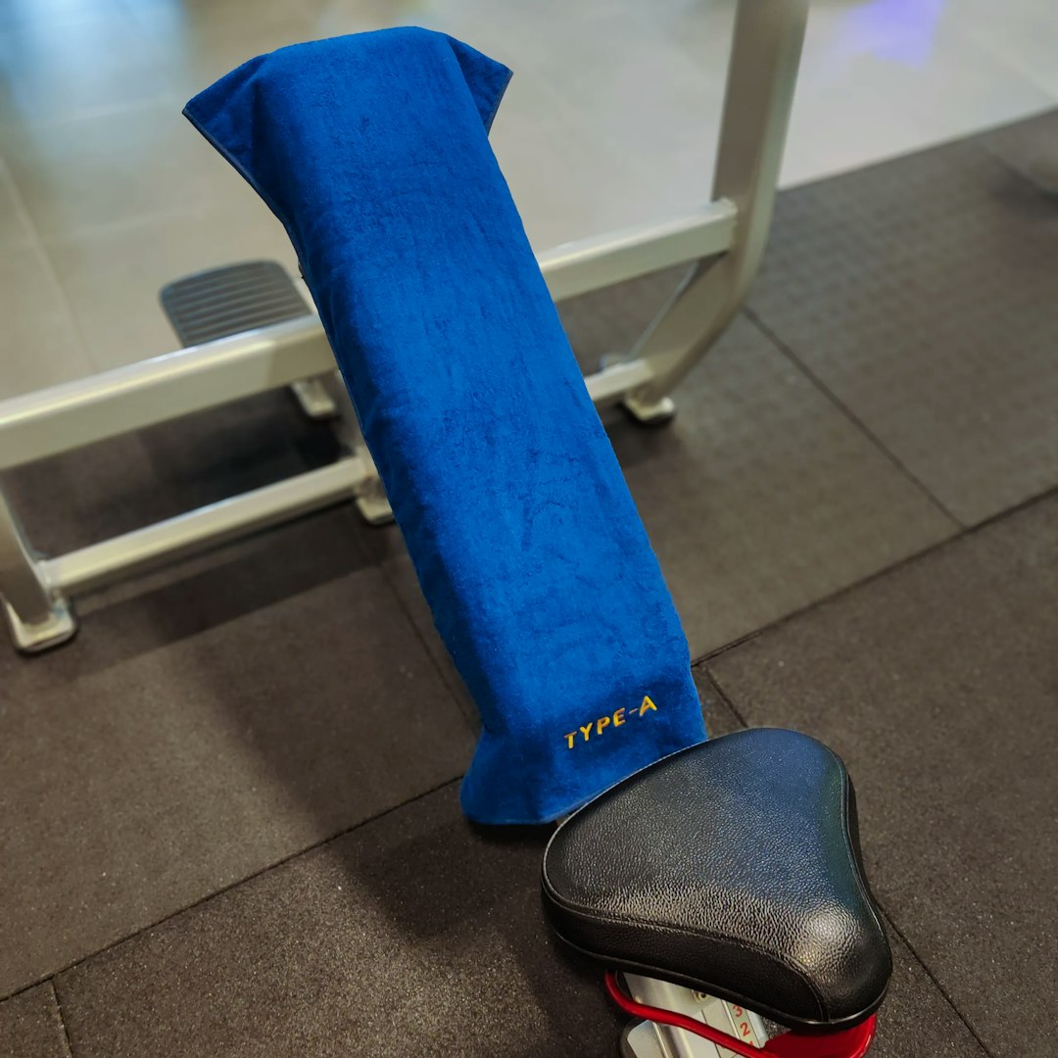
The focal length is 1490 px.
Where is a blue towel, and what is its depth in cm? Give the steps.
Pixel: (470, 409)
Opposite edges: (324, 41), (609, 784)
Size in pixels = sqrt((609 - 324)^2 + (784 - 41)^2) = 796 px
Physical size: about 78.0 cm
Depth = focal length * physical size / size in pixels = 1490 * 78.0 / 796 = 146.0 cm
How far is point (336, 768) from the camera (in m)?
1.824
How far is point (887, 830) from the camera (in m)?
1.810
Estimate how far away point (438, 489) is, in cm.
140.8
